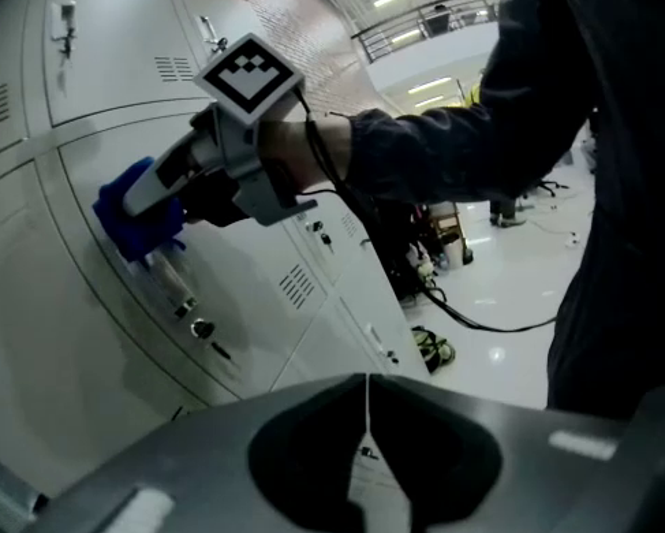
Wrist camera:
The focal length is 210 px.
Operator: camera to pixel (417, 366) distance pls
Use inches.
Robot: Close to 30.0 in.
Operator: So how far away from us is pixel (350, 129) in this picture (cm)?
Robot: 18.1 cm.
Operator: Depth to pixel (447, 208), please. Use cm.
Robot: Roughly 161.6 cm from the viewpoint.
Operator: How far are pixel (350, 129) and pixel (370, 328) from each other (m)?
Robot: I'd say 0.474 m.
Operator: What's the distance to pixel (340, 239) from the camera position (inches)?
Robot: That's 20.4 in.
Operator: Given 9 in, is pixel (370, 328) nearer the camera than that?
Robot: no
